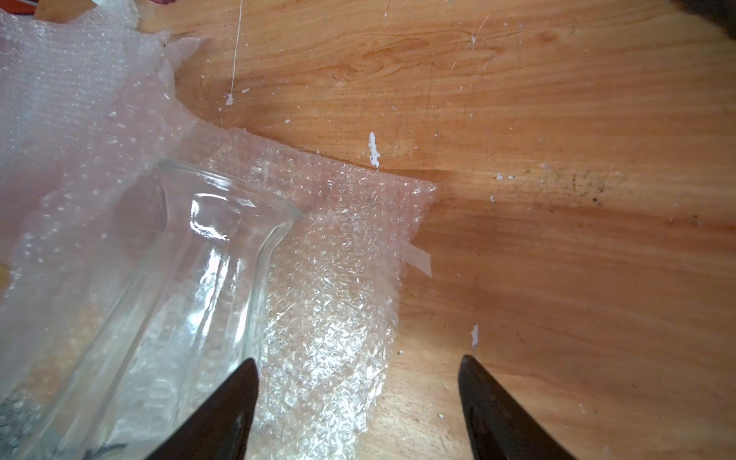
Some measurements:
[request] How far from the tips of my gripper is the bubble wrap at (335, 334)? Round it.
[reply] About 10 cm from the bubble wrap.
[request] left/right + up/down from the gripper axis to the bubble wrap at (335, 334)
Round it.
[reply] It's 2 cm to the left and 6 cm down.
